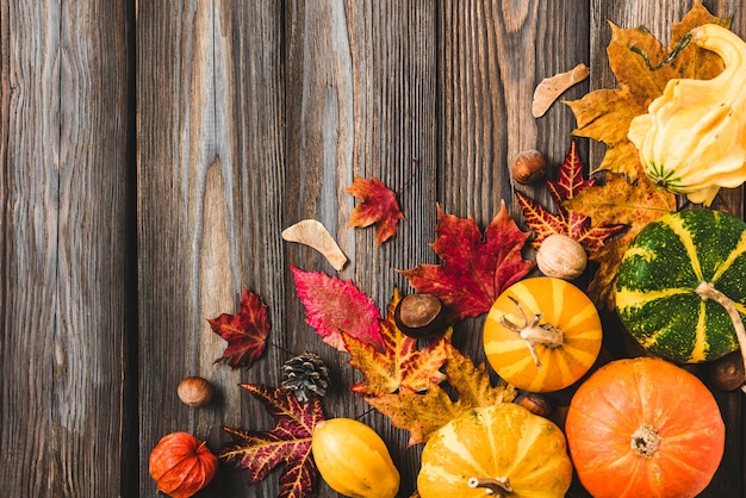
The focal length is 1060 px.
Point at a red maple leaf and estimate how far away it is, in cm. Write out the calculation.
Position in the image: (472, 263)
Opposite edges: (422, 292), (520, 230)
Size in the image = √((520 - 422)² + (292 - 230)²) = 116 px
Physical size ≈ 7.0 cm
Depth = focal length × physical size / size in the image = 1060 × 7.0 / 116 = 64.0 cm
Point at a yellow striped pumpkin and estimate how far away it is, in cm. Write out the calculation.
Position in the image: (542, 334)
Opposite edges: (486, 355), (597, 313)
Size in the image = √((597 - 486)² + (355 - 313)²) = 119 px
Physical size ≈ 6.7 cm
Depth = focal length × physical size / size in the image = 1060 × 6.7 / 119 = 59.7 cm
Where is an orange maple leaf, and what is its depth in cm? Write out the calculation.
Position in the image: (440, 400)
Opposite edges: (389, 417), (507, 384)
Size in the image = √((507 - 389)² + (417 - 384)²) = 123 px
Physical size ≈ 7.3 cm
Depth = focal length × physical size / size in the image = 1060 × 7.3 / 123 = 62.9 cm
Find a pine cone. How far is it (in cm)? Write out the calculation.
Position in the image: (305, 375)
Opposite edges: (283, 365), (327, 387)
Size in the image = √((327 - 283)² + (387 - 365)²) = 49 px
Physical size ≈ 3.0 cm
Depth = focal length × physical size / size in the image = 1060 × 3.0 / 49 = 64.9 cm
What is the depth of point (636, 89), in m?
0.621
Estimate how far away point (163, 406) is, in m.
0.676
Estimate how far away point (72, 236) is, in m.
0.675
